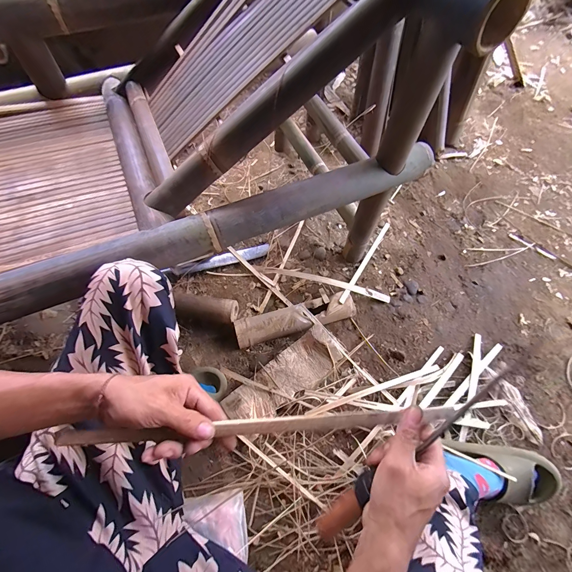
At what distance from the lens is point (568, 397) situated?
70.2cm

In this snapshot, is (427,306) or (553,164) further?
(553,164)

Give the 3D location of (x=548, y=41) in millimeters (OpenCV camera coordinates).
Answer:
(1341, -1248, 1470)

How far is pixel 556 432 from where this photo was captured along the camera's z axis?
66.8 cm

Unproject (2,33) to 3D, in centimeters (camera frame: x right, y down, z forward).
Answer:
(-54.1, -48.3, 55.0)

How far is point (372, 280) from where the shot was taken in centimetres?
83.7

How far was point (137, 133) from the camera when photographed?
1.882ft

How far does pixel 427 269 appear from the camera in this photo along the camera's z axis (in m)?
0.865

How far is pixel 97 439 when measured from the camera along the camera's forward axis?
0.304m

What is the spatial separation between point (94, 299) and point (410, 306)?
0.736m

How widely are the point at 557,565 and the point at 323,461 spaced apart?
491 mm

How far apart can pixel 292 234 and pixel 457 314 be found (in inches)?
20.69

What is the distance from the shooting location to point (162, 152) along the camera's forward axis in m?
0.518

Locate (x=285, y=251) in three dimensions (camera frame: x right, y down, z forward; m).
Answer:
(-0.001, -0.102, 0.863)

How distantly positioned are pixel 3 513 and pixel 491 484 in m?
0.731

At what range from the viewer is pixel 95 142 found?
600 millimetres

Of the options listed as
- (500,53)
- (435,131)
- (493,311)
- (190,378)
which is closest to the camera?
(190,378)

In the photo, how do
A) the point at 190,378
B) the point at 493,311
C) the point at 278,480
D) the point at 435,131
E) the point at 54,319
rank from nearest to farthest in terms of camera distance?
the point at 190,378 < the point at 278,480 < the point at 54,319 < the point at 493,311 < the point at 435,131

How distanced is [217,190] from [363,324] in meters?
0.643

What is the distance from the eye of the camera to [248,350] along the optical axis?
736 millimetres

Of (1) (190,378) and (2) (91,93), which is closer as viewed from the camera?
(1) (190,378)

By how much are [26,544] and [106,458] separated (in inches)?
4.12

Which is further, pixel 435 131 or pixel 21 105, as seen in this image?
pixel 435 131
